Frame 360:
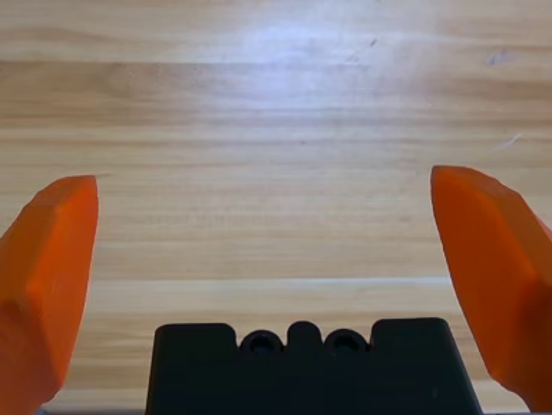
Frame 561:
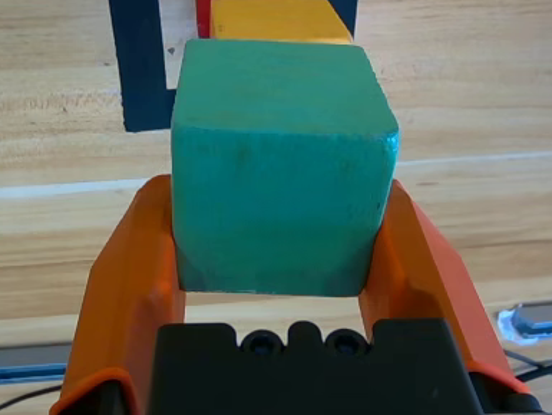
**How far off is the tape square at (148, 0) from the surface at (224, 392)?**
7 in

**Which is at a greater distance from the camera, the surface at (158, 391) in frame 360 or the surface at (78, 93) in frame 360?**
the surface at (78, 93) in frame 360

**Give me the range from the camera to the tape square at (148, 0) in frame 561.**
9 in

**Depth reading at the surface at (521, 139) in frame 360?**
13 in

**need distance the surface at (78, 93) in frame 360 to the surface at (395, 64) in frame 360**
7 in

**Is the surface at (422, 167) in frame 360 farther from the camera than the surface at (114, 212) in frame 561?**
yes

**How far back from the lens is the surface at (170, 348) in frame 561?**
3 in

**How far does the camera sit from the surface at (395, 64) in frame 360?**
12 in

